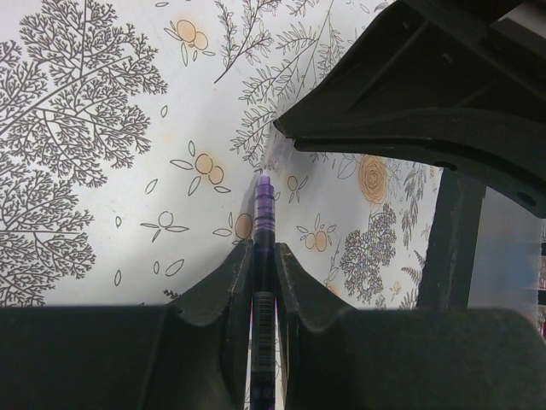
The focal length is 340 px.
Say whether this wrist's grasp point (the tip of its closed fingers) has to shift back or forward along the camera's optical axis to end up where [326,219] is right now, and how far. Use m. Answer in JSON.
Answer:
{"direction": "forward", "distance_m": 0.063}

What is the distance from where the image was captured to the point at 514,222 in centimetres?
54.3

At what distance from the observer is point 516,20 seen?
106mm

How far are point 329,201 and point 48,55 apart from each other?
0.529ft

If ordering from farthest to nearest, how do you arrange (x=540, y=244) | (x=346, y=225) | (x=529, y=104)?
(x=540, y=244), (x=346, y=225), (x=529, y=104)

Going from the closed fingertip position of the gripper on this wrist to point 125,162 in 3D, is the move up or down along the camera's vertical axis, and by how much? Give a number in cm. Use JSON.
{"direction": "up", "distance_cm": 3.6}

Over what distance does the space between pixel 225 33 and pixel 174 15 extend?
1.09 inches

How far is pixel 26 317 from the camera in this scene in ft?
0.108

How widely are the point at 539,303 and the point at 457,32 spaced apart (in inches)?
29.30

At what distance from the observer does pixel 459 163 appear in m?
0.140

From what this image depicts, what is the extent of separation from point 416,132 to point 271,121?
78mm

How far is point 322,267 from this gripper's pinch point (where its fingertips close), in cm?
7.1

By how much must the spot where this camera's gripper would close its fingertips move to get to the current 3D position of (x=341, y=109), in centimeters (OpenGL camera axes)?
(3.7, 6.4, -0.8)

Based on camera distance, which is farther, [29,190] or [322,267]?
[322,267]

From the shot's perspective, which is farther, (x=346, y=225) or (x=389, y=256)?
(x=389, y=256)

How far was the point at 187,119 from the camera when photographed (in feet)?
0.491

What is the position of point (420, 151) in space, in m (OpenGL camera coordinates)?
(0.067, 0.025, -0.145)

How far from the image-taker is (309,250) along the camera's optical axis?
0.657 ft

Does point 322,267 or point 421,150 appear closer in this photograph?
point 421,150

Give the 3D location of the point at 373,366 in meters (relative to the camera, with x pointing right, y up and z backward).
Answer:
(0.010, -0.014, -0.030)

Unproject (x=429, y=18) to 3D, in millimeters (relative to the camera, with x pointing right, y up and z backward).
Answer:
(65, 76, -132)

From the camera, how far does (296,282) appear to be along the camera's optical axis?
9.6 centimetres

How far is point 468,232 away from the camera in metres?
0.390

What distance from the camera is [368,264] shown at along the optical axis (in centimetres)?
24.2

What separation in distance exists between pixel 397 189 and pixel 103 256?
231 millimetres

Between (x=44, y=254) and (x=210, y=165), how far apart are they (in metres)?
0.075

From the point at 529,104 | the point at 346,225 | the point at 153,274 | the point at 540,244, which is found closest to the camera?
the point at 529,104
